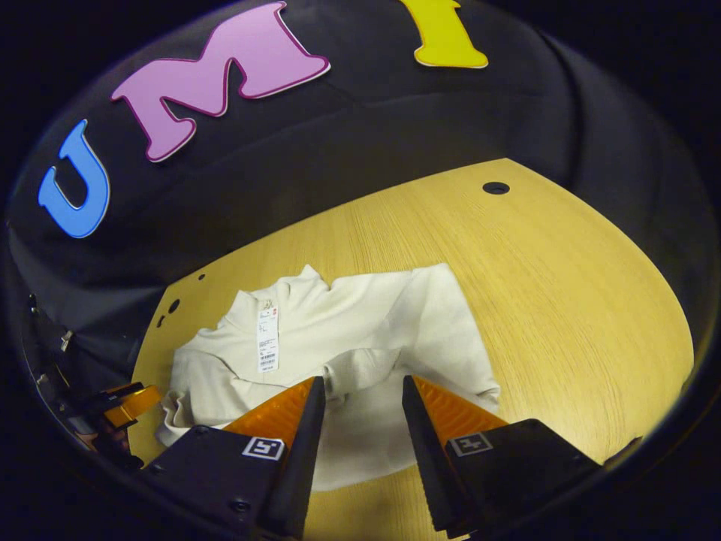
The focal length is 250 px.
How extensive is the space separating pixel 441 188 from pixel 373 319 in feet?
1.163

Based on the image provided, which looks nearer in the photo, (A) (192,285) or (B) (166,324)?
(B) (166,324)

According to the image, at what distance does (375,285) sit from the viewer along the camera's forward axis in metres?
0.315

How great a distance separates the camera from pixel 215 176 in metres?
0.383

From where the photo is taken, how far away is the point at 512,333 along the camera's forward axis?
20.3 cm

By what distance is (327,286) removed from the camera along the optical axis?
34.5 centimetres

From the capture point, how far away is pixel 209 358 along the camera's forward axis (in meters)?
0.308

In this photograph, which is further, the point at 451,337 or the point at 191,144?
the point at 191,144

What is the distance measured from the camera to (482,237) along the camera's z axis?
32.5 cm

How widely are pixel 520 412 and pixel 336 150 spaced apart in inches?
21.07

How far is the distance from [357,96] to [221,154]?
0.916ft

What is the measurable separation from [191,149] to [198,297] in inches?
15.05

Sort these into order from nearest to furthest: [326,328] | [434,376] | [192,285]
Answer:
[434,376]
[326,328]
[192,285]

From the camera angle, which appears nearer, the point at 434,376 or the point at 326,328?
the point at 434,376

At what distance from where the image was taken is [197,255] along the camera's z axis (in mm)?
537

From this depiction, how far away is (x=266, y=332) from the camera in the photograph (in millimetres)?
318

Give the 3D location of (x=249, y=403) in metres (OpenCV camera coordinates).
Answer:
(-0.141, 0.191, 0.239)

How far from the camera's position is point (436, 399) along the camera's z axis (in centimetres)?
10.7

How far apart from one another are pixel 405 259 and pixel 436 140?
0.332m

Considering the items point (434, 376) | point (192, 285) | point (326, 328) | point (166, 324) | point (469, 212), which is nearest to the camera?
point (434, 376)

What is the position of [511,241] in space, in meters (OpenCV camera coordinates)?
(0.218, -0.049, 0.297)

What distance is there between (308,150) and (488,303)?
0.427 m

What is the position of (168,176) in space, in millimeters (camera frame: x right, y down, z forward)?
(-380, -219, 328)
